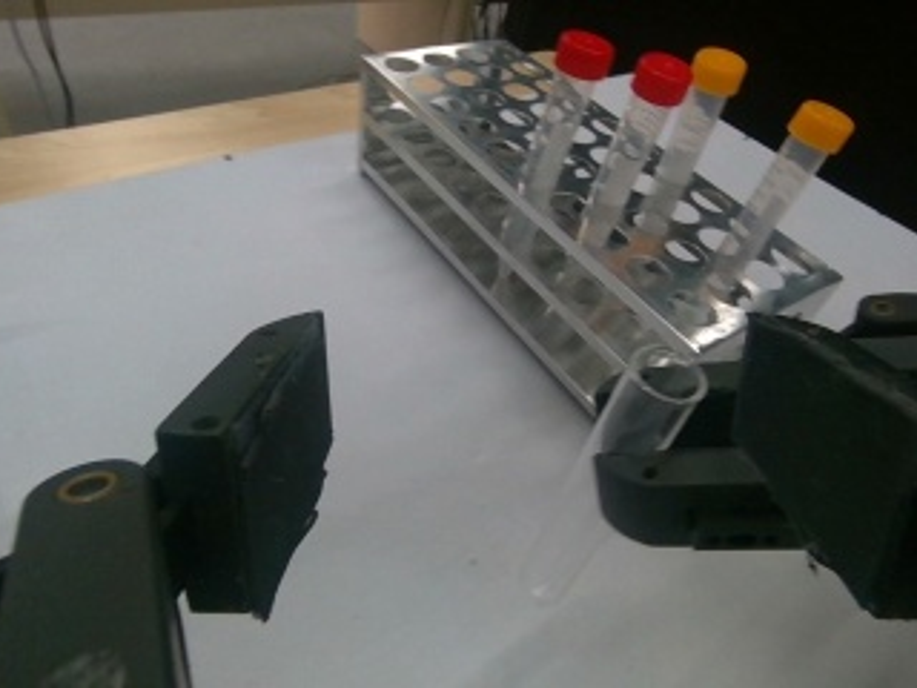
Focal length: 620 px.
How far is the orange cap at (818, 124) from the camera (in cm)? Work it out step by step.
Physical size ≈ 2.0 cm
Edge pixels: (797, 114), (846, 138)
Size in the image = √((846 − 797)² + (138 − 114)²) = 55 px
Distance = focal length × physical size / size in the image = 620 × 2.0 / 55 = 22.5 cm
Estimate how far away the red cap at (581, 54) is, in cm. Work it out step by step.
Physical size ≈ 2.0 cm
Edge pixels: (557, 54), (611, 54)
Size in the image = 611 − 557 = 54 px
Distance = focal length × physical size / size in the image = 620 × 2.0 / 54 = 23.0 cm
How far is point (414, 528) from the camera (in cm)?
23.3
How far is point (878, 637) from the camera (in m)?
0.232
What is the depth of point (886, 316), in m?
0.145
